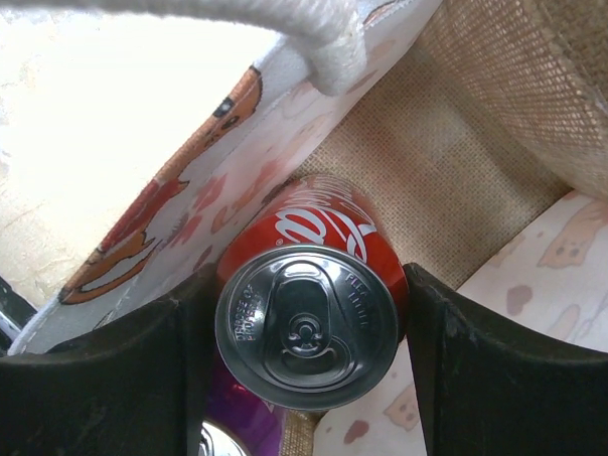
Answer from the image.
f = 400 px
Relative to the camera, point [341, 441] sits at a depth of 205 mm.
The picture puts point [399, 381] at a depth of 212 mm.
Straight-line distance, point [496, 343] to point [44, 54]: 257 mm.
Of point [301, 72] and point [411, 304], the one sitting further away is point [411, 304].
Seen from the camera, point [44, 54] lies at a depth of 217 mm.
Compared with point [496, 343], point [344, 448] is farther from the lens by 127 mm.
